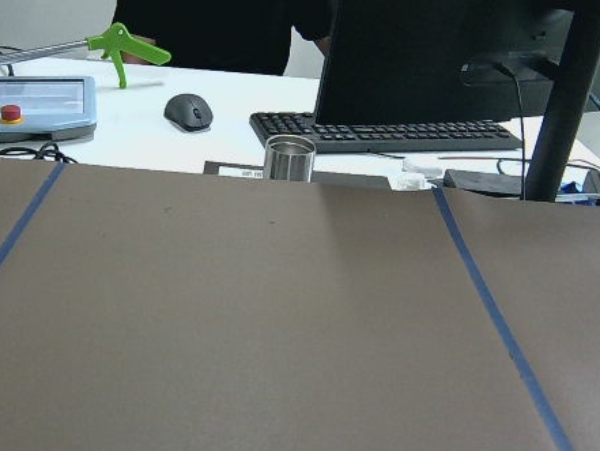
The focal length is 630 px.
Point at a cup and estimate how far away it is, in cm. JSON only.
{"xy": [289, 154], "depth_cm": 69.5}
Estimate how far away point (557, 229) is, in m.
0.62
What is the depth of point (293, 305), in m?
0.48
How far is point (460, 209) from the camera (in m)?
0.64
